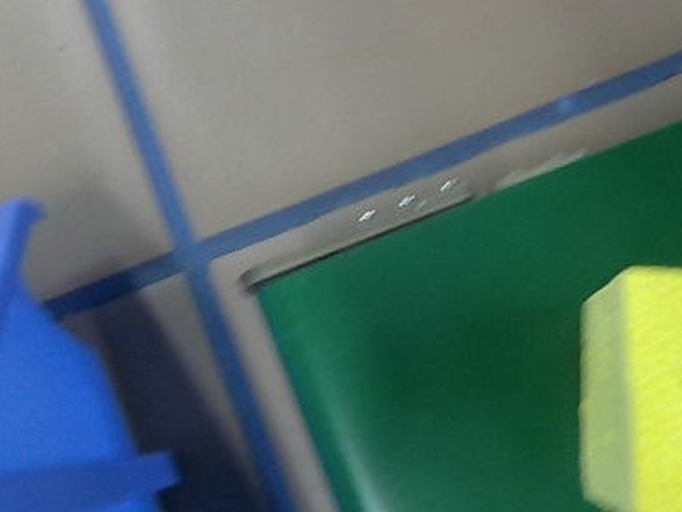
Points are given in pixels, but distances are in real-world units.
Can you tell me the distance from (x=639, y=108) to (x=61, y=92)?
10.69 inches

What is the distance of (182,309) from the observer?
39.2 cm

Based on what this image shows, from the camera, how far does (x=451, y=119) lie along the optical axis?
0.389 m

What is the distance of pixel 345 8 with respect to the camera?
1.308 ft

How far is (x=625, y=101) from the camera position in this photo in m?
0.376

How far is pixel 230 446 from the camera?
1.267 feet

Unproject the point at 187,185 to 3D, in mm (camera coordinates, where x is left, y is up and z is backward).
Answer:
(73, 33, -410)

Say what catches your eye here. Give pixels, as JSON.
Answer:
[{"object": "bin wall", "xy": [26, 467]}]

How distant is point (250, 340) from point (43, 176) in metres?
0.126

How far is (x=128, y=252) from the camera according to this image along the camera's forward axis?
40.1cm

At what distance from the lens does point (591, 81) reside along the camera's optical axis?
0.380 meters

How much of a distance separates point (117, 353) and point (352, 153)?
14.3cm

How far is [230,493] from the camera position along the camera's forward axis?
1.266ft

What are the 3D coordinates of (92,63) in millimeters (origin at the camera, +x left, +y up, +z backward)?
(117, 91, -413)

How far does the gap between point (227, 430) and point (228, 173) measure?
12.1 centimetres

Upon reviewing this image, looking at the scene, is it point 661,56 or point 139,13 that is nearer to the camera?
point 661,56
